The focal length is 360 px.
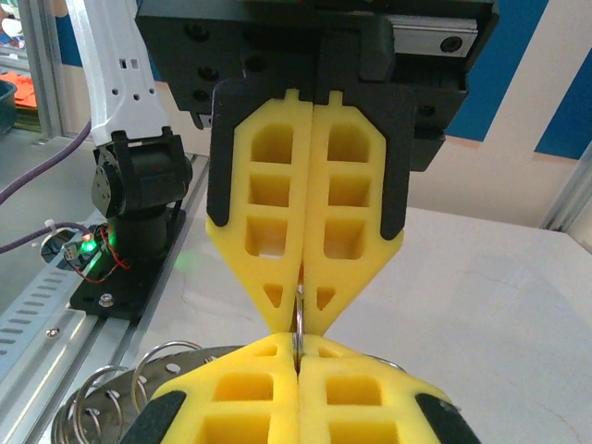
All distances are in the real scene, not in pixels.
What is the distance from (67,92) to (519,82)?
793 millimetres

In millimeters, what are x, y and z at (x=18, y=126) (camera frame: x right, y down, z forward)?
(-493, -171, 643)

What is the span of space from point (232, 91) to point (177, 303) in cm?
32.8

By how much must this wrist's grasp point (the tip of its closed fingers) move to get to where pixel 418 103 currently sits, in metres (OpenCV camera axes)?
(0.041, -0.074, 0.028)

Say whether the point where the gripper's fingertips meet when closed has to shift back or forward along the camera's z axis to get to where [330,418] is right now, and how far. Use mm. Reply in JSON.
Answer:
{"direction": "back", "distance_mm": 36}

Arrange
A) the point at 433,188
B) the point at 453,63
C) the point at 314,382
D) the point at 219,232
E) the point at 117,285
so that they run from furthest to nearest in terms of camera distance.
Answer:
the point at 433,188 → the point at 117,285 → the point at 453,63 → the point at 219,232 → the point at 314,382

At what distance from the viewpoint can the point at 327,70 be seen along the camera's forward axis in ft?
0.300

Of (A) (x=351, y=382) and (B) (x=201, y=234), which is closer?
(A) (x=351, y=382)

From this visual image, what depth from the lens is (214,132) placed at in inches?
3.60

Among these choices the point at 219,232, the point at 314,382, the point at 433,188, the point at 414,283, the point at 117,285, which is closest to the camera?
the point at 314,382

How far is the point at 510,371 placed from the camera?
38.6 centimetres

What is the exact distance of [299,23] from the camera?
9.4cm

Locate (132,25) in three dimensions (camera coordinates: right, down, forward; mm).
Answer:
(-145, -177, 324)

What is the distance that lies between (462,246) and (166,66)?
588 mm

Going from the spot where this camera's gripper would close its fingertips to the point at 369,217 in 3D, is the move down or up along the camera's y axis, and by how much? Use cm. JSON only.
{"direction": "up", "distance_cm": 3.5}

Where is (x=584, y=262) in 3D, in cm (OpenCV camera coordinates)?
(50.7, 7.0, 62.9)

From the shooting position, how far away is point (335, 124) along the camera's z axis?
9.1 centimetres

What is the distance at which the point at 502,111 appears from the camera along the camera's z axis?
0.656 m

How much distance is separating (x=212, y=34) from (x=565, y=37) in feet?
2.381

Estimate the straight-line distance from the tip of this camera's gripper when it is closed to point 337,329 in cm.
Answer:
31.2

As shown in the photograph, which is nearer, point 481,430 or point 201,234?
point 481,430

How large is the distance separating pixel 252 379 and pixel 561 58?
0.771 meters

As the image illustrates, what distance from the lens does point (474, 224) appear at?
2.209ft

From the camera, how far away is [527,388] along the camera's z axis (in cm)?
36.9

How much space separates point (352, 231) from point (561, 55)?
0.729 meters

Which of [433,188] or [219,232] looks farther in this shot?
[433,188]

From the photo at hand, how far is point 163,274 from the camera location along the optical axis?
16.24 inches
